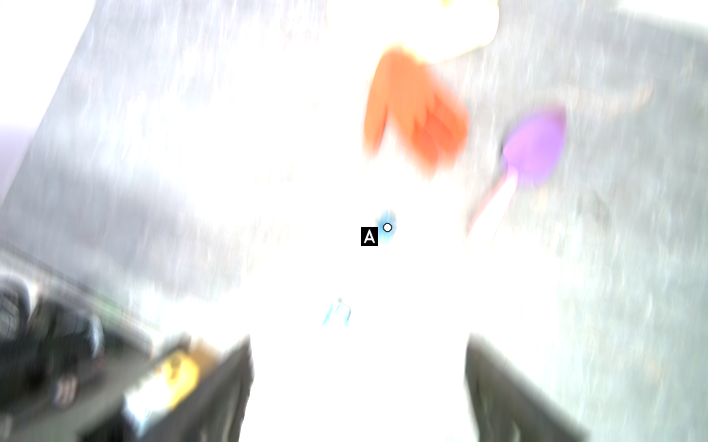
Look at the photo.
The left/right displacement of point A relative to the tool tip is 2 inches to the right.
